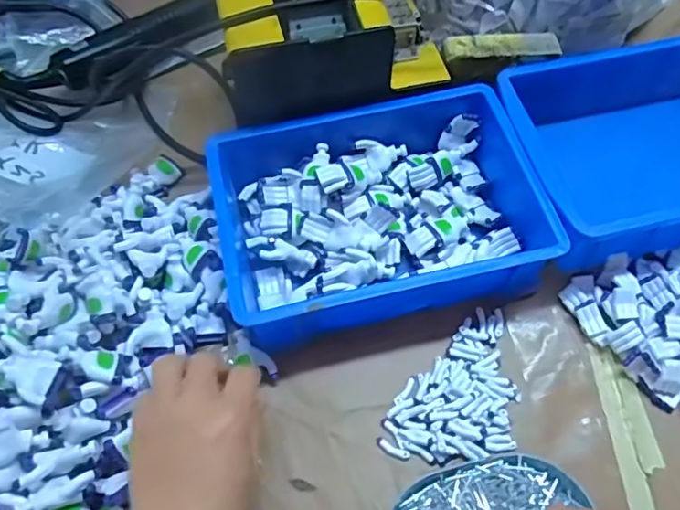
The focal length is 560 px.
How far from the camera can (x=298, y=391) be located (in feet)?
1.418

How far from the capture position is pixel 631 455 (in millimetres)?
402

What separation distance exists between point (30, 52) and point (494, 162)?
48.6 centimetres

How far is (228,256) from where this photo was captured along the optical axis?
1.340 ft

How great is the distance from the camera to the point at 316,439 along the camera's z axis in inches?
16.26

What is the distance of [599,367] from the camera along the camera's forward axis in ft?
1.426

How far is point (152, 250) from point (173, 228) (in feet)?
0.104

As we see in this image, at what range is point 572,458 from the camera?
15.83 inches

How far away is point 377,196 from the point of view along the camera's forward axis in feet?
1.592

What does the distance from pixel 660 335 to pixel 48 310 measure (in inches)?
17.56

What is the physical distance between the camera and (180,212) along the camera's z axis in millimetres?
489

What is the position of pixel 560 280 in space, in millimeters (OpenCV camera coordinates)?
(185, 21, 468)

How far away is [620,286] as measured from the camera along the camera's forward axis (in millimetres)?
444

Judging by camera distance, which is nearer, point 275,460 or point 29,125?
point 275,460

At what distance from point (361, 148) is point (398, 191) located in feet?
0.167

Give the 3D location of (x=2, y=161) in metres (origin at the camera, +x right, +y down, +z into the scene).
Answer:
(-0.294, -0.082, 0.494)

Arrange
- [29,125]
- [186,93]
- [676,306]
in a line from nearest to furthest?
[676,306] < [29,125] < [186,93]

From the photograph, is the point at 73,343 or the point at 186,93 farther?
the point at 186,93

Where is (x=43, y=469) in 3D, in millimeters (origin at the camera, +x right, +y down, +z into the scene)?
(-183, 132, 350)

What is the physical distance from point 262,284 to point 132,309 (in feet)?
0.338

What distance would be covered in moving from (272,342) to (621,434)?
269 millimetres

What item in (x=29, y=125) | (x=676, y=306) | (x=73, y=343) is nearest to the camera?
(x=73, y=343)
